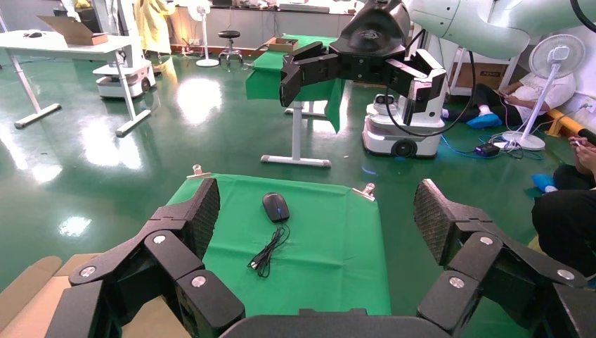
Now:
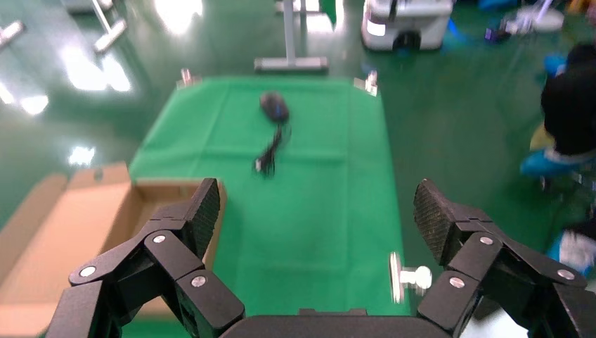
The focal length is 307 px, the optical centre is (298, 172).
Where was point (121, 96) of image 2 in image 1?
[131, 174]
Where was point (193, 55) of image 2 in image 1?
[206, 143]
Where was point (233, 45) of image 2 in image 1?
[244, 138]
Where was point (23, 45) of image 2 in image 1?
[53, 122]
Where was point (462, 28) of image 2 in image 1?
[454, 141]
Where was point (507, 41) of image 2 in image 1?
[496, 156]
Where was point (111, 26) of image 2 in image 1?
[136, 112]
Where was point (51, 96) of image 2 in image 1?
[65, 170]
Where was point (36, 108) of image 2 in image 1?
[45, 176]
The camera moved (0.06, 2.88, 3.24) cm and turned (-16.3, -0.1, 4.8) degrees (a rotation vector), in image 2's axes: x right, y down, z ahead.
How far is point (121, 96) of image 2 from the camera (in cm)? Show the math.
In image 1: (131, 174)
Lens distortion: small
Without the rotation = (131, 174) rotated by (16.3, 0.1, -4.8) degrees = (123, 99)
Disparity in y = 99 - 96 = 3 px, too small to triangulate
Depth: about 216.0 cm
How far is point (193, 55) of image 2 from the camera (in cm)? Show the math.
In image 1: (206, 143)
Lens distortion: small
Without the rotation = (206, 143) rotated by (16.3, 0.1, -4.8) degrees = (194, 59)
Disparity in y = 59 - 55 = 4 px, too small to triangulate
Depth: about 245.7 cm
